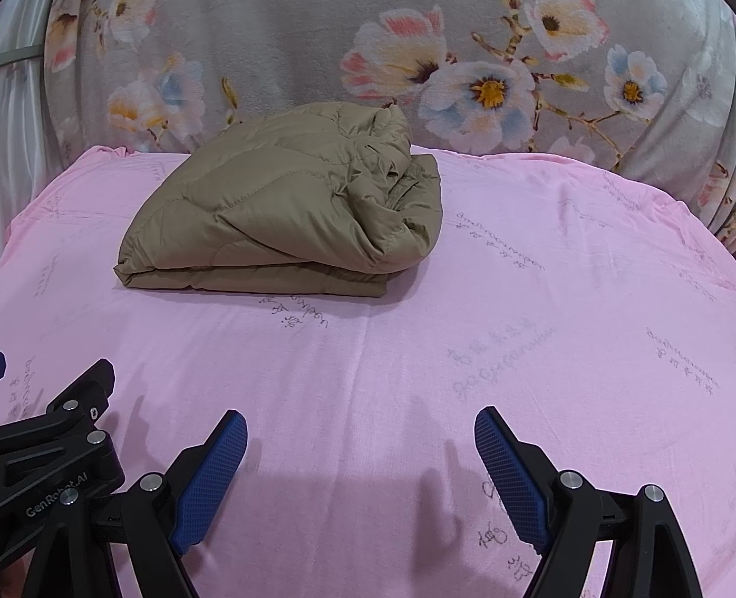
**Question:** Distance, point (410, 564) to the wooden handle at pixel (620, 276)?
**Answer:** There isn't a wooden handle in this view.

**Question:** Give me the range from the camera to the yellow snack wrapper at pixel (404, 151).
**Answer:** I don't see a yellow snack wrapper.

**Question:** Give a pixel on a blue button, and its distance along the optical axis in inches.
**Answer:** I don't see the blue button anywhere in the frame.

